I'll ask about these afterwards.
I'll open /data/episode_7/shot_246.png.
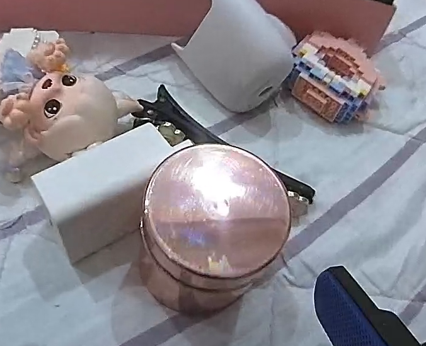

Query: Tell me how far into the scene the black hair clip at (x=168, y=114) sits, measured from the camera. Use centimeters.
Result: The camera is 17.9 centimetres from the black hair clip at (x=168, y=114).
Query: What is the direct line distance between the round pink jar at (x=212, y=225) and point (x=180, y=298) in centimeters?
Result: Somewhere around 3.3 centimetres.
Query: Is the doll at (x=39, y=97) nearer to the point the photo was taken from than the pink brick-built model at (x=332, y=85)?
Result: Yes.
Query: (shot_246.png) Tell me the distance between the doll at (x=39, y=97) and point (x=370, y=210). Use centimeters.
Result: roughly 15.8 centimetres
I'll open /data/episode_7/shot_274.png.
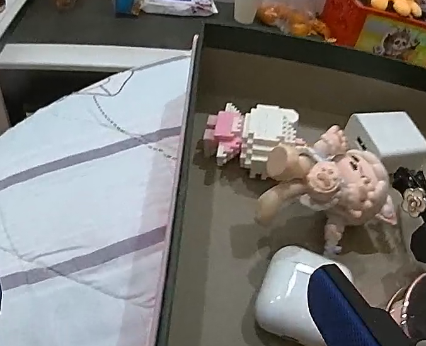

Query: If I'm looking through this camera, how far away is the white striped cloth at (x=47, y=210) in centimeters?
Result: Its depth is about 18.8 centimetres.
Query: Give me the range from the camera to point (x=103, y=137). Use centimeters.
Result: 22.8 centimetres or so.
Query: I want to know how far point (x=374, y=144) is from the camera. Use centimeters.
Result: Its depth is about 22.8 centimetres.
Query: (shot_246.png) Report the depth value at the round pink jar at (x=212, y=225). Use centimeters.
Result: About 11.0 centimetres.
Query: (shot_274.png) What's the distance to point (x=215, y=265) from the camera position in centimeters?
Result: Roughly 18.5 centimetres.
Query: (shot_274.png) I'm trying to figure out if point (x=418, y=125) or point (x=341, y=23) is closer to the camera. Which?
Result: Point (x=418, y=125), it seems.
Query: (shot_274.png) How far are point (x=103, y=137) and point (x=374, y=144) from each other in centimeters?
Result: About 16.7 centimetres, straight-line.
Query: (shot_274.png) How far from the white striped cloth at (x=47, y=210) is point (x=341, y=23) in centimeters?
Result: Estimated: 95.0 centimetres.
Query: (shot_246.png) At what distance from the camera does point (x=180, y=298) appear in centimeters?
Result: Approximately 12.5 centimetres.
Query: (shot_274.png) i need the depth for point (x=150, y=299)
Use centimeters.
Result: It's roughly 17.1 centimetres from the lens.
